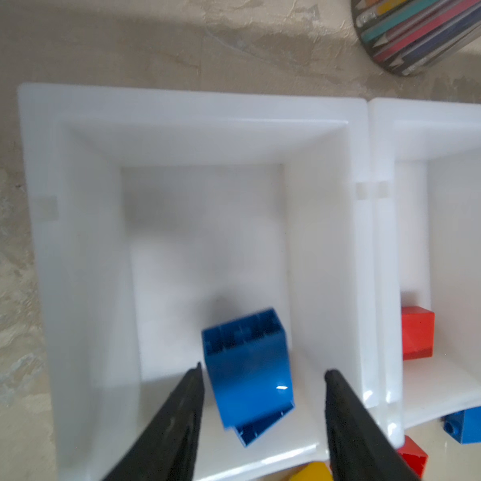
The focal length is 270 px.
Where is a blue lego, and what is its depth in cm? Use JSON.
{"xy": [245, 344], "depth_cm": 13.5}
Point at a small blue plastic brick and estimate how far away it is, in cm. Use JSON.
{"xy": [472, 425], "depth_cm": 21.5}
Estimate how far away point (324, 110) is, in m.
0.103
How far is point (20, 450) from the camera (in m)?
0.150
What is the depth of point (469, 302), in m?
0.188
